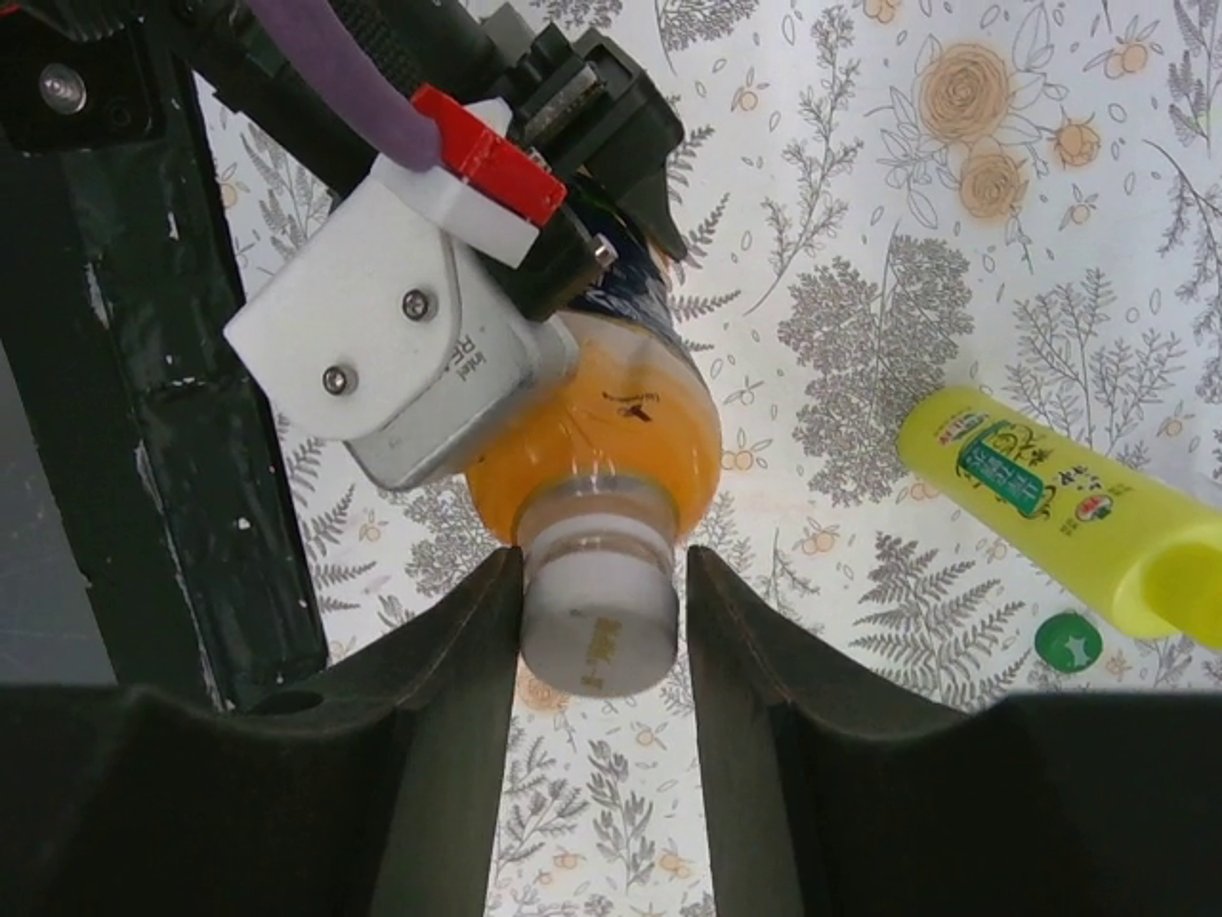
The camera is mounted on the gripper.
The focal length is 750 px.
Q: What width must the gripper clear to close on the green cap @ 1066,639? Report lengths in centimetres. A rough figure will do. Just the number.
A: 3
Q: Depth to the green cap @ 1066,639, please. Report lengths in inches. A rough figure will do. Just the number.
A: 15
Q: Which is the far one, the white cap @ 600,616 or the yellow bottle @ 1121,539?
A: yellow bottle
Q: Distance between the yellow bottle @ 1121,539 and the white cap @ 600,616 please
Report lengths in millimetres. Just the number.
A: 170
